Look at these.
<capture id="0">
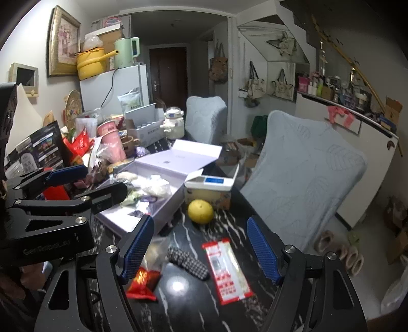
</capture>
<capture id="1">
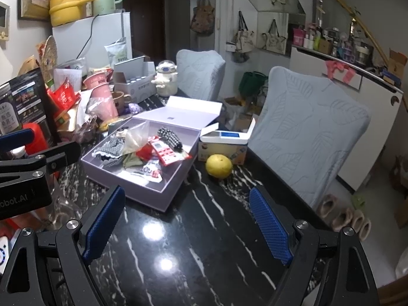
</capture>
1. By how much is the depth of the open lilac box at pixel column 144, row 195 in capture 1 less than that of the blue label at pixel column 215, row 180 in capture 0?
5.7 cm
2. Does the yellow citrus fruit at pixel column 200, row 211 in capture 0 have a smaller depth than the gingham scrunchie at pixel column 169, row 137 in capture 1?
yep
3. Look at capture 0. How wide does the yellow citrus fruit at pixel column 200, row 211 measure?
6.1 cm
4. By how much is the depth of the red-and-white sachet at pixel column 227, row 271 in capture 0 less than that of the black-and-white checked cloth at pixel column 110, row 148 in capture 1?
16.2 cm
